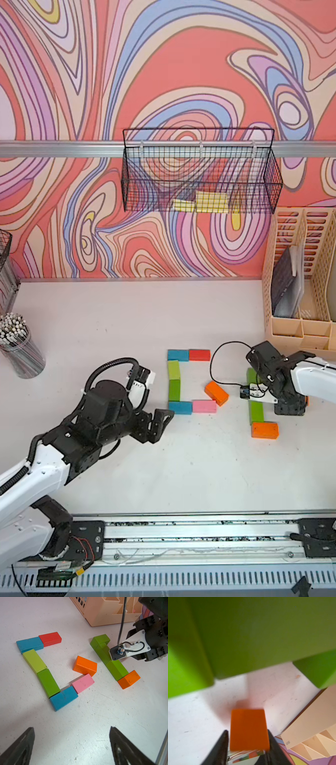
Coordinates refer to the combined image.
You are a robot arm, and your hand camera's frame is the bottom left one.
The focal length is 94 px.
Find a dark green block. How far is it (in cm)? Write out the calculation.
Location: (48, 683)
Edge pixels: (42, 670), (54, 694)
Size in pixels = sqrt((54 - 42)**2 + (694 - 670)**2) = 27 px
Real size ~ 6.1 cm
Distance = focal length * real size / size in pixels = 94 * 6.1 / 27 = 21.2 cm
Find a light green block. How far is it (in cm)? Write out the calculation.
Location: (34, 661)
Edge pixels: (27, 651), (41, 670)
Size in pixels = sqrt((41 - 27)**2 + (670 - 651)**2) = 24 px
Real size ~ 5.9 cm
Distance = focal length * real size / size in pixels = 94 * 5.9 / 24 = 23.1 cm
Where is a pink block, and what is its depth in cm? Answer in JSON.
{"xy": [82, 683], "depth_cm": 23.7}
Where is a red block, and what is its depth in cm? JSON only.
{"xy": [50, 638], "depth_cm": 26.9}
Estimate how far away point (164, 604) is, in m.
0.163
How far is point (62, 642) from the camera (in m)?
0.296
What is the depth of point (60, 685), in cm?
23.3
